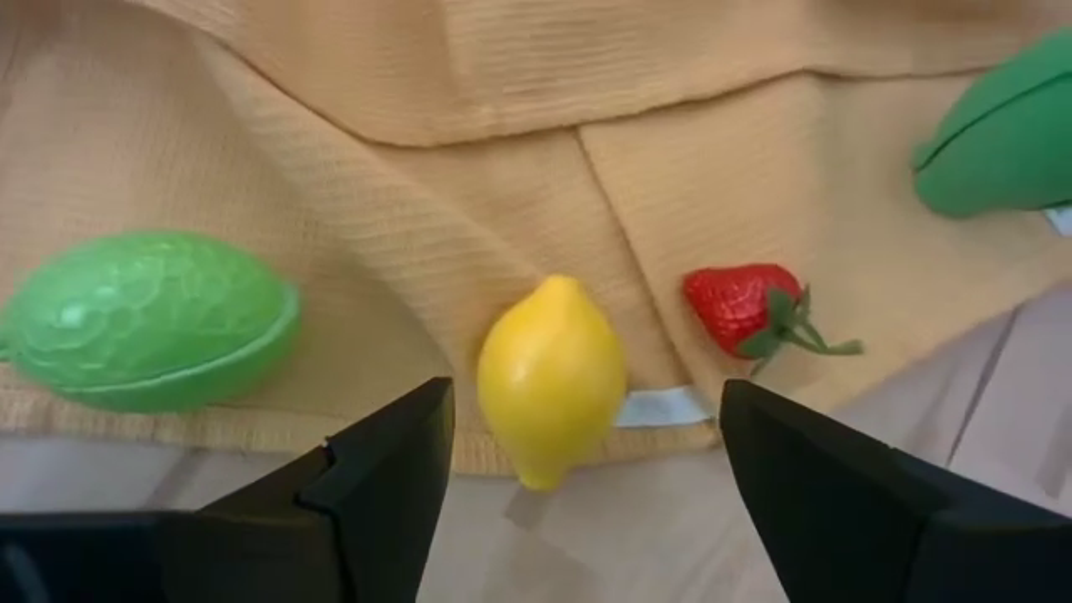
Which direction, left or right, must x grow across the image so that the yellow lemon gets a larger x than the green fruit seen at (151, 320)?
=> Right.
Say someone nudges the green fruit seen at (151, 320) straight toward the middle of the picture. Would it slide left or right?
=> Right.
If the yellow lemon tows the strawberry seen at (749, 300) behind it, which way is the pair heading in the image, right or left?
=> Left.
